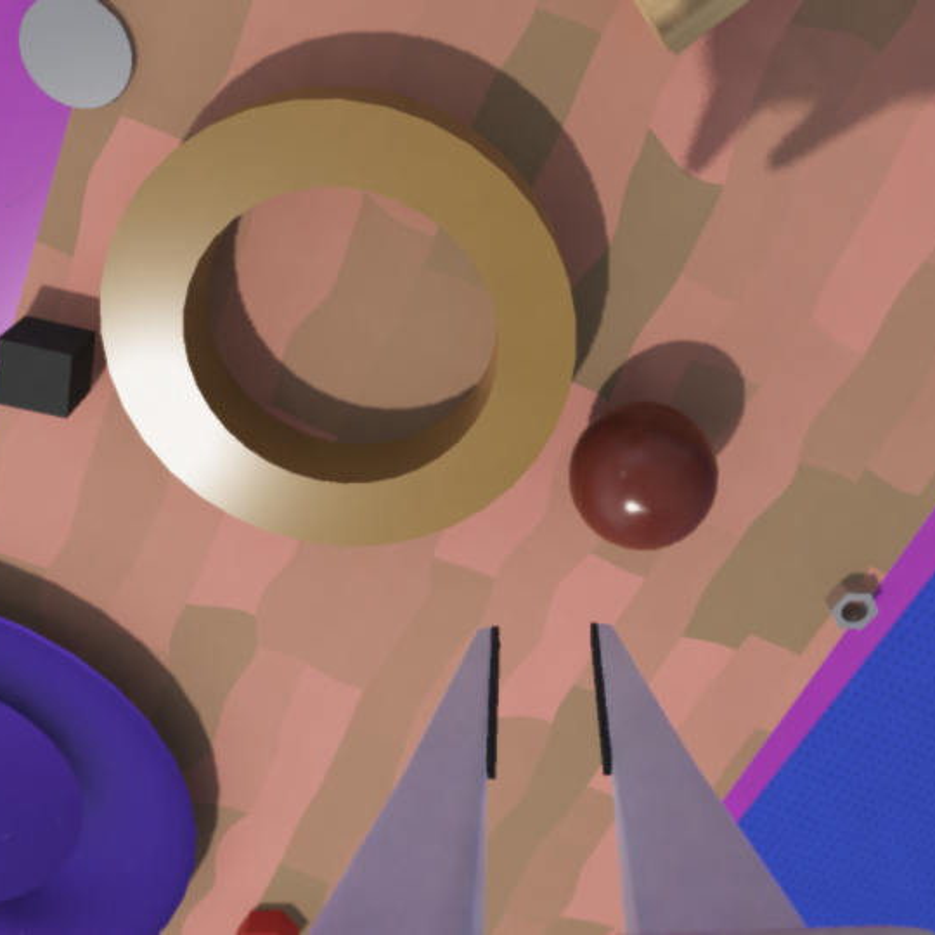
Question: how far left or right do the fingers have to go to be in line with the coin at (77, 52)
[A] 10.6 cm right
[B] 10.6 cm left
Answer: [B]

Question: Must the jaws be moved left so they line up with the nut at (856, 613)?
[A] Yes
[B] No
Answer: [B]

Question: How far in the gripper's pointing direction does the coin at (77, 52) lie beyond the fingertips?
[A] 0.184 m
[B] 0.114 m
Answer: [B]

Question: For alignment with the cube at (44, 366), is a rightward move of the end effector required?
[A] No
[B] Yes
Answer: [A]

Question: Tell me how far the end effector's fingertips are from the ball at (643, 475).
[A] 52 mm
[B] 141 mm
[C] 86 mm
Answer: [C]

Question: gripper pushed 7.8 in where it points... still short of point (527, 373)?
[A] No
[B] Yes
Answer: [A]

